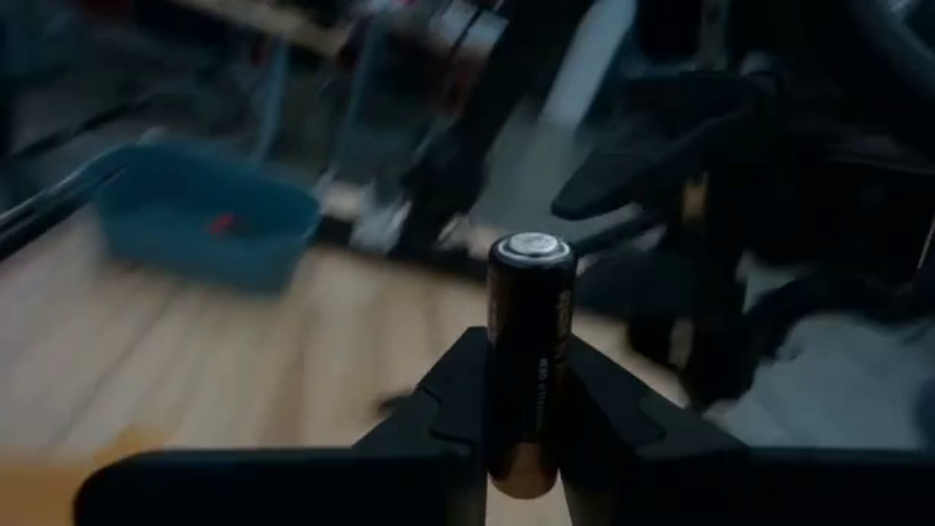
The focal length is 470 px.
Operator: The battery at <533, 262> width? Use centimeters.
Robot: approx. 1.3 cm
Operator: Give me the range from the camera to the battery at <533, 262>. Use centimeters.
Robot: approx. 7.5 cm
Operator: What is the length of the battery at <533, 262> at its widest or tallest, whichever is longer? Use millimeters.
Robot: approx. 48 mm
